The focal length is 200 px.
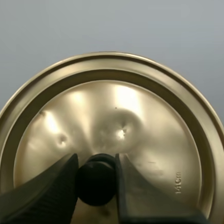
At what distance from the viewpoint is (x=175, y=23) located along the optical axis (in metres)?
0.446

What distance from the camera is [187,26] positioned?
44.5 centimetres

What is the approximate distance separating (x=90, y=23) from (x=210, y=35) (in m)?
0.271

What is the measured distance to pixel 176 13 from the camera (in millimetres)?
442

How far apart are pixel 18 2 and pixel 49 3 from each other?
0.214 ft

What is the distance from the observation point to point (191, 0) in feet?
1.430

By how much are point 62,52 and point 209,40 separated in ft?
1.087

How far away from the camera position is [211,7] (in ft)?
1.430

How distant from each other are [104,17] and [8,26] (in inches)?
8.24

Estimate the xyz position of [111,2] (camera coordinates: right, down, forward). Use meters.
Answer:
(-0.002, -0.243, 0.441)

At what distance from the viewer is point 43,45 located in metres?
0.442

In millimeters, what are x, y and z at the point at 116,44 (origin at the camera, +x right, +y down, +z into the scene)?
(11, -152, 447)

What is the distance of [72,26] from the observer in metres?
0.444

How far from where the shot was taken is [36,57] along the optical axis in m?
0.445

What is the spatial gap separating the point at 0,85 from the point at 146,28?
35.6 cm

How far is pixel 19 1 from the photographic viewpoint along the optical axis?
0.433 metres

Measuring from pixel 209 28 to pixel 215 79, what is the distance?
0.381 ft

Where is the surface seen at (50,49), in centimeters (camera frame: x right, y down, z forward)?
(-13.4, -13.6, 44.2)
